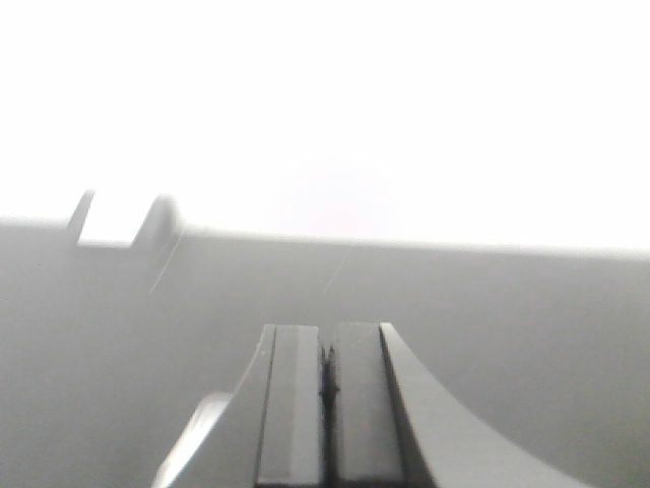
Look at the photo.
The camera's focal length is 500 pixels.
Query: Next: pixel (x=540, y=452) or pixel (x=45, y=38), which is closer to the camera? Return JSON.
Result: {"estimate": "pixel (x=540, y=452)"}
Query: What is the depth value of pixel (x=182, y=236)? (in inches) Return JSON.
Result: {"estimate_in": 34.3}
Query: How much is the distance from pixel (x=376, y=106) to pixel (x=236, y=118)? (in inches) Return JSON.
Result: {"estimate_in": 8.5}
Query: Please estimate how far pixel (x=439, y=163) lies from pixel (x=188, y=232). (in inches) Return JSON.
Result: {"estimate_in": 17.1}
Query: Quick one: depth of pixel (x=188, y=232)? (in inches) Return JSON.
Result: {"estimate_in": 34.2}
